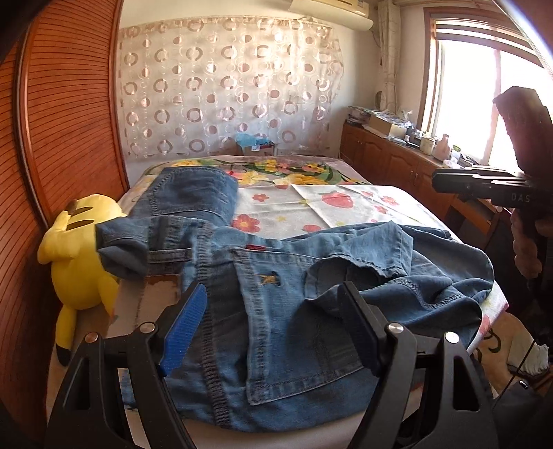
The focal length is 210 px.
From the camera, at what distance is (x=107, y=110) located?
72.9 centimetres

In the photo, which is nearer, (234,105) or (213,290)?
(213,290)

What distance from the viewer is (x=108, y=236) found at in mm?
209

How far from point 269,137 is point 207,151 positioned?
62.5cm

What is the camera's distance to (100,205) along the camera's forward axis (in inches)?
19.46

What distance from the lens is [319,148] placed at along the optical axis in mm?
2115

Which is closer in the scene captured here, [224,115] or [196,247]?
[196,247]

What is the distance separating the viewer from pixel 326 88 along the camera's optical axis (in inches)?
68.13

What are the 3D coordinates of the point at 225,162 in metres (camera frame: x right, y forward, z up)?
(-0.296, 1.330, 0.448)

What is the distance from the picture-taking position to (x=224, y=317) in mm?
169

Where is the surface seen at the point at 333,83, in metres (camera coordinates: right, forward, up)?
(0.630, 1.708, 1.477)

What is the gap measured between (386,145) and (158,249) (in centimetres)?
184.4

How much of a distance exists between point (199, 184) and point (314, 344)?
0.305 meters

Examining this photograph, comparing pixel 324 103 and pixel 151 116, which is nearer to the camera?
pixel 151 116

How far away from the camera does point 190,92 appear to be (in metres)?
1.542

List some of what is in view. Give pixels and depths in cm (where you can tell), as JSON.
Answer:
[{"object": "jeans", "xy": [277, 276], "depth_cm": 20.2}, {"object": "yellow plush toy", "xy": [81, 252]}, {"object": "bed", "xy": [345, 203], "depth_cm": 43.7}, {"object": "wooden wardrobe", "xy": [68, 104]}]

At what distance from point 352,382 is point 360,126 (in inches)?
85.88

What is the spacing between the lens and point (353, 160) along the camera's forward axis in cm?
198.0
